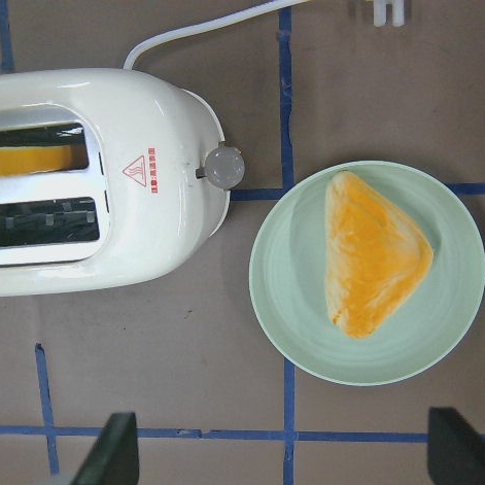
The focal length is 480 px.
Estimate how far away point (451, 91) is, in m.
0.395
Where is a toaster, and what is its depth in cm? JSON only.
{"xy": [62, 180], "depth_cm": 27.6}
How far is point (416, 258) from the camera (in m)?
0.382
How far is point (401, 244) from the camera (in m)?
0.377
